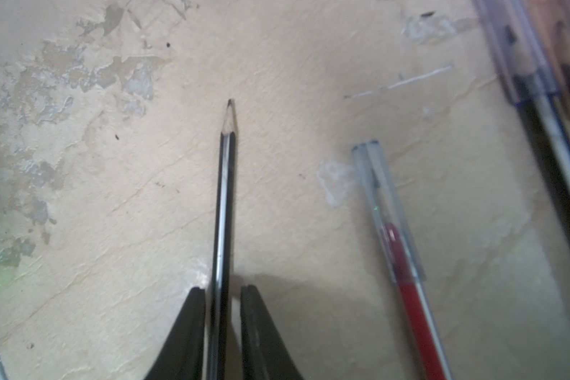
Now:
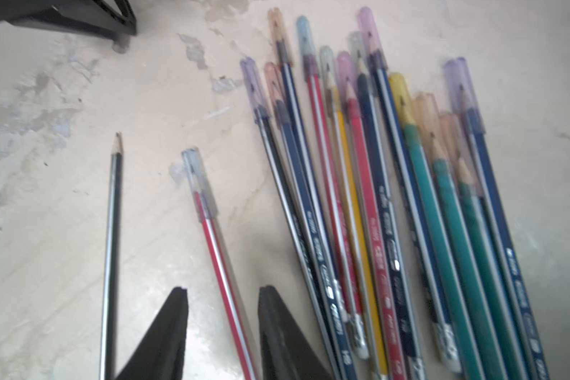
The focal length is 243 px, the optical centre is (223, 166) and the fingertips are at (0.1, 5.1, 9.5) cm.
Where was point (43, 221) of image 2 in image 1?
[111, 222]
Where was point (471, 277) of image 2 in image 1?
out of view
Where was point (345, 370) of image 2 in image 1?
out of view
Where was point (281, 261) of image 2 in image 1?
out of view
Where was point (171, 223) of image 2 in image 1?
[324, 265]
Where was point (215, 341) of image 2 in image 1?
out of view
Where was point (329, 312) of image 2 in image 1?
out of view
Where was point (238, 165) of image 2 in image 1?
[466, 181]
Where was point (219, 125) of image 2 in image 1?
[423, 101]
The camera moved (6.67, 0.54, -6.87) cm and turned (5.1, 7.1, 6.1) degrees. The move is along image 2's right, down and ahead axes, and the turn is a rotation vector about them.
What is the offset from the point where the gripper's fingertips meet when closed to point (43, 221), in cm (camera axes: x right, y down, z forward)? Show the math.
Match in image 1: (111, 222)
Lens distortion: small
Corrected for the turn = (111, 222) rotated by (-5.1, -7.1, -6.1) degrees = (77, 265)
Parallax in y = 265 - 221 = 44 px
Pixels from centre = 265 - 166 = 99 px
Depth = (focal length × move down - pixels from centre × move ahead) / parallax = (243 × 0.54 - 99 × (-6.87)) / 44 = (131.22 - (-680.13)) / 44 = 811.35 / 44 = 18.4 cm
Right of the camera ≈ -13.7 cm
Down from the camera ≈ 3.8 cm
Offset = (right, down, depth) - fingertips = (-13.7, 3.8, 18.4) - (0.1, 5.1, 9.5) = (-13.8, -1.3, 8.9) cm
Is that point where the fingertips would close? no
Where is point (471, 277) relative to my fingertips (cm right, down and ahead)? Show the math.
Match in image 1: out of view, so can't triangulate
Depth by eye ≈ 12.4 cm
Right of the camera ≈ 12.7 cm
Down from the camera ≈ 5.3 cm
Offset = (right, down, depth) - fingertips = (12.7, 5.3, 12.4) - (0.1, 5.1, 9.5) = (12.6, 0.2, 2.9) cm
Is that point where the fingertips would close? no
